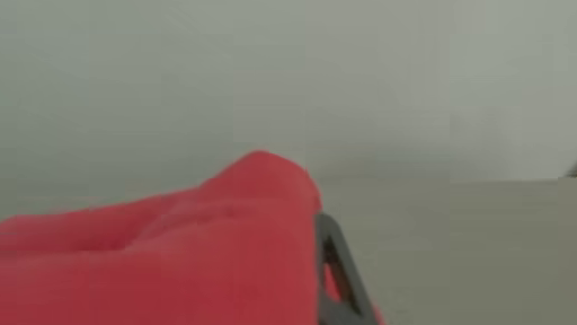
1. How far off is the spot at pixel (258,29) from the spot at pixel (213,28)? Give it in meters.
The distance is about 0.047 m.
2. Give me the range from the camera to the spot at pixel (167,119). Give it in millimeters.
I'd say 590 mm.
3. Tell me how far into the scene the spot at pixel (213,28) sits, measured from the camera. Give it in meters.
About 0.537 m.
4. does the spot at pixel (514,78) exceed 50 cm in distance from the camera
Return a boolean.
true
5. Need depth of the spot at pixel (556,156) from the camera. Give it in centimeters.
Around 97.5 cm.
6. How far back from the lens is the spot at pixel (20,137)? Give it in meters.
Maybe 0.535 m.
